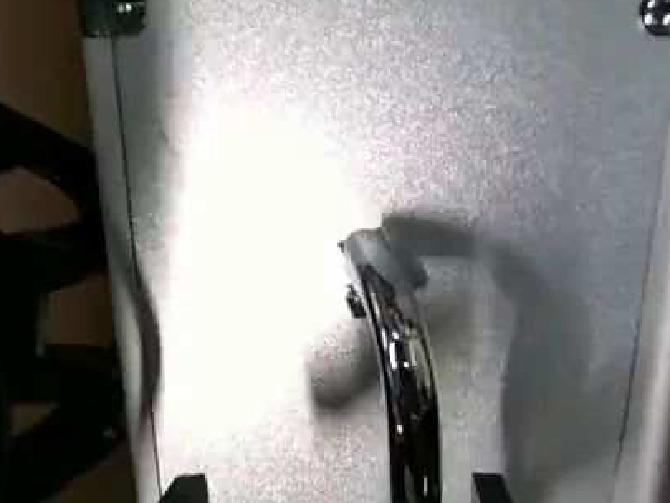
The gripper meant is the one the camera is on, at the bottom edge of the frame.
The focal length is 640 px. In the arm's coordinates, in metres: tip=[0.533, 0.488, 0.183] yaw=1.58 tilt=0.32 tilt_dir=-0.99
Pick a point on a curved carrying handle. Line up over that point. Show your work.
Curved carrying handle: pixel (402, 349)
Spot straight below the gripper: (382, 424)
Error right in the picture ≈ 0.014 m
Error up in the picture ≈ 0.039 m
Picture right, in the arm's axes = (cos(yaw), sin(yaw)) = (cos(1.58), sin(1.58)) = (-0.009, 1.000)
Picture up, in the arm's axes = (-sin(yaw), cos(yaw)) = (-1.000, -0.009)
Move = error right * picture right + error up * picture up = 0.014 * (-0.009, 1.000) + 0.039 * (-1.000, -0.009) = (-0.039, 0.014) m
New position = tip + move = (0.533, 0.488) + (-0.039, 0.014) = (0.494, 0.502) m
Distance to move = sqrt((-0.039)^2 + 0.014^2) = 0.041 m
Lined up to begin with (within 0.02 m)? 0.041 >= 0.02, so no
